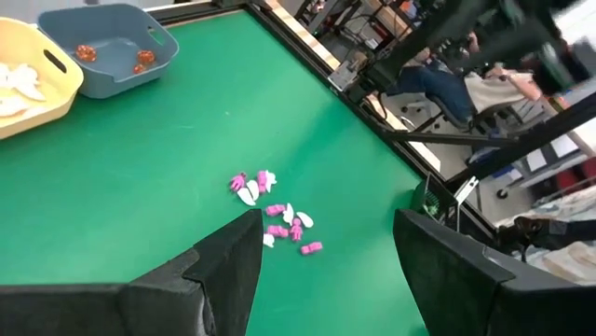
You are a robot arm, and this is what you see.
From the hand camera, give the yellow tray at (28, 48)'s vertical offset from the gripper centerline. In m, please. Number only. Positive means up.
0.068
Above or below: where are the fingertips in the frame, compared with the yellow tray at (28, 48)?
below
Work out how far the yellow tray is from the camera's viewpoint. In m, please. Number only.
0.321
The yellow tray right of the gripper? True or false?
false
